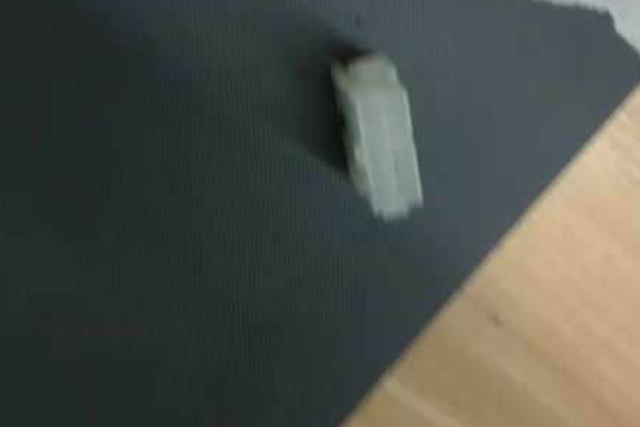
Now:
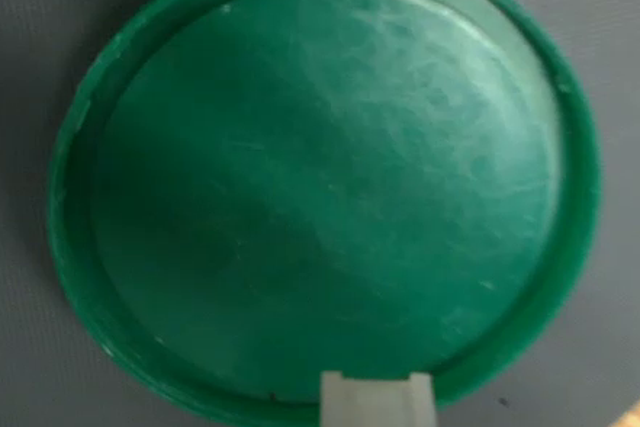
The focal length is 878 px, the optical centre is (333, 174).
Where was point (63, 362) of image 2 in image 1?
out of view
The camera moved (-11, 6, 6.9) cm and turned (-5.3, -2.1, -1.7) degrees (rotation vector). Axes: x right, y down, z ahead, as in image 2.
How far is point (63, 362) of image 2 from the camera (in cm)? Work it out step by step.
In image 1: out of view, so can't triangulate
Estimated depth ~ 16.0 cm
